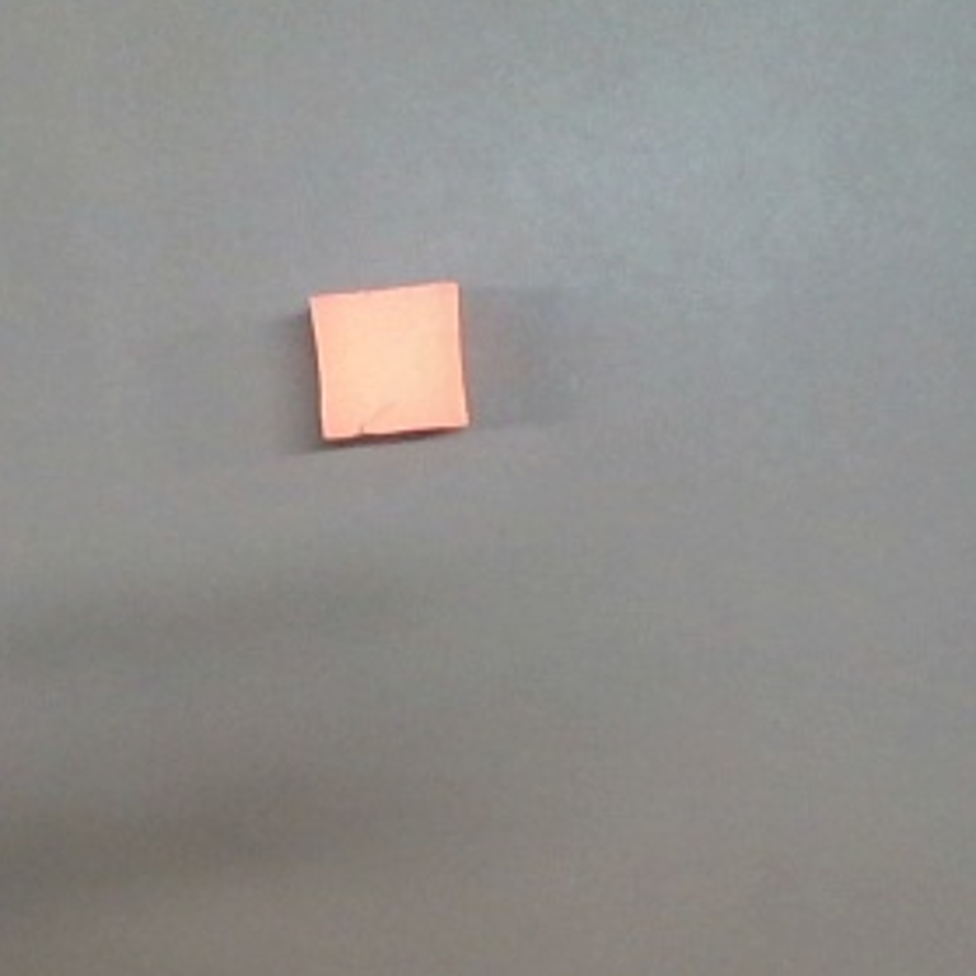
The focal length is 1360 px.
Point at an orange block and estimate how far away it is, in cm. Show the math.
Pixel: (390, 344)
Opposite edges: (384, 291), (397, 430)
Span in pixels = sqrt((397 - 384)^2 + (430 - 291)^2) = 140 px
True span: about 5.8 cm
Distance = focal length * true span / span in pixels = 1360 * 5.8 / 140 = 56.3 cm
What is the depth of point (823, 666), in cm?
65.1
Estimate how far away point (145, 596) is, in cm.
65.2
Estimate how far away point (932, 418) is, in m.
0.62
